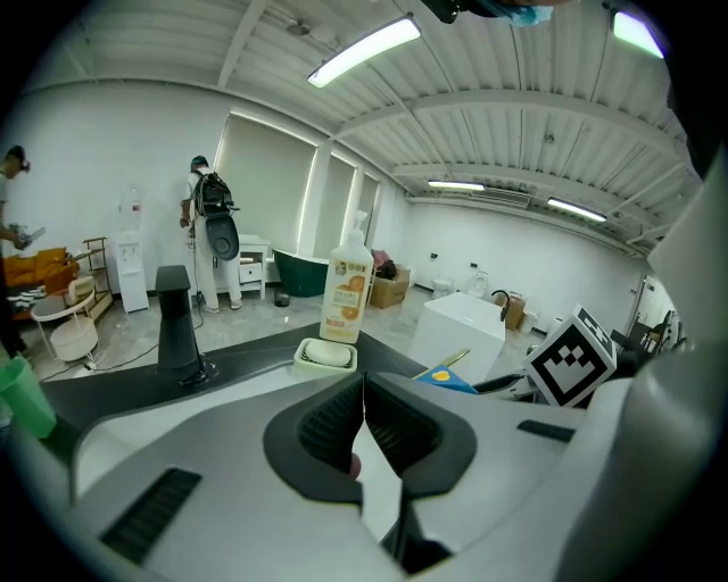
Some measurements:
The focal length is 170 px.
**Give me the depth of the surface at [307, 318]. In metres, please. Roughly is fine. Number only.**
2.10

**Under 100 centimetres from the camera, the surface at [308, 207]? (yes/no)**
No

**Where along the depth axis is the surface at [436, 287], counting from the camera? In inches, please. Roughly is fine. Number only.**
174

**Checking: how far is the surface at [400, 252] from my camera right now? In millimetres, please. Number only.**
5772

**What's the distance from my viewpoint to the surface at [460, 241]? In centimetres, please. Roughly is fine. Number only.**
452

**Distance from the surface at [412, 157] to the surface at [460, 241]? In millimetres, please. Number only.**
2676

